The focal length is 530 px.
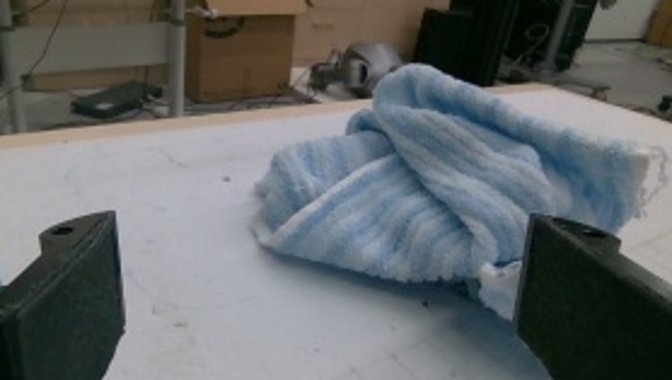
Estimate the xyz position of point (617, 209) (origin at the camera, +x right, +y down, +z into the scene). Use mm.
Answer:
(125, 9, 253)

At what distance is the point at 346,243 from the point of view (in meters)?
0.253

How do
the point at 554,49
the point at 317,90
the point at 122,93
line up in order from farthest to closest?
the point at 554,49 → the point at 317,90 → the point at 122,93

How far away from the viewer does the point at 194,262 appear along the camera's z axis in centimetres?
25.1

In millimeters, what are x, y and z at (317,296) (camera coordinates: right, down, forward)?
(-9, 50, 244)

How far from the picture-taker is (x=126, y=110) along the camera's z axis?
2.136 m

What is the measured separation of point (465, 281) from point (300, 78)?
102.94 inches

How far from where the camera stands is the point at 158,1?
2.097 meters

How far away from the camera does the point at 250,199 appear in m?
0.318

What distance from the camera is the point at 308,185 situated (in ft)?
0.896

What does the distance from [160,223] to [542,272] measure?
22.2 cm

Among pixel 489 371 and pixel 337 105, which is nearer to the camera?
pixel 489 371

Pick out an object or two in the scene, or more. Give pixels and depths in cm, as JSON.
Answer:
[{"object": "towel", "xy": [458, 187], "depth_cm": 24.7}]

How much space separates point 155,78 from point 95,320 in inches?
95.77

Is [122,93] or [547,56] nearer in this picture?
[122,93]

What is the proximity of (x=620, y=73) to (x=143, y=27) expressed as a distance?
335.7 centimetres

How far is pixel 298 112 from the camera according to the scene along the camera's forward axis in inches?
19.22

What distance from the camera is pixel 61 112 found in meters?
2.096
